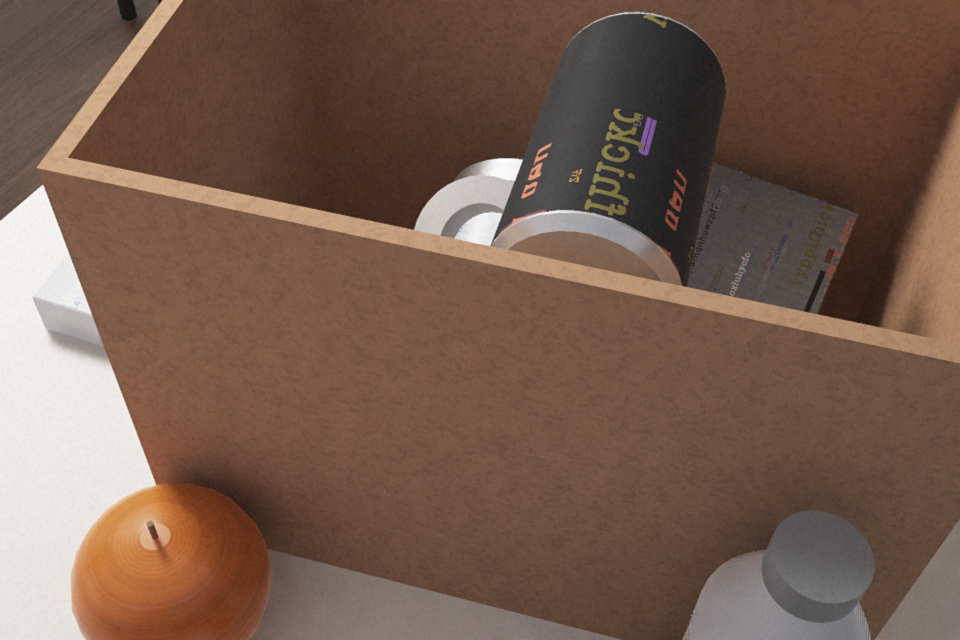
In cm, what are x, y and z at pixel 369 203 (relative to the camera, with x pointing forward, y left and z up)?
(60.8, 5.9, 6.3)

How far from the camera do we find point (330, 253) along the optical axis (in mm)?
341

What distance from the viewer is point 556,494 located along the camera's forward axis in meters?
0.411

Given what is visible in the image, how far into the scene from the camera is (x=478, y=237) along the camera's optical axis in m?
0.468

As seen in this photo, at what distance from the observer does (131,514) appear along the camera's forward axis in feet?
1.444

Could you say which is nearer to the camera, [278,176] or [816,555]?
[816,555]

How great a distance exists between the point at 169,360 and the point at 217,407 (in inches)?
1.11

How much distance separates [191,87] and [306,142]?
0.470ft

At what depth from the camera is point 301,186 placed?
57.3 cm

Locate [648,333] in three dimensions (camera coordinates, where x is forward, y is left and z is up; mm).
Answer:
(331, -49, -4)

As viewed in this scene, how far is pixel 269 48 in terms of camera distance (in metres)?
0.492

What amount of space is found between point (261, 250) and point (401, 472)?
11.8 cm

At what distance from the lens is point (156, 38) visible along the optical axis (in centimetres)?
39.0

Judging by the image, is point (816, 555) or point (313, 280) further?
point (313, 280)

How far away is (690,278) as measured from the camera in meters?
0.525

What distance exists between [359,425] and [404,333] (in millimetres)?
63

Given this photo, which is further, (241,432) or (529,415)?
(241,432)

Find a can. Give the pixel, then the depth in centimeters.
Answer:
(621,151), 36.6 centimeters
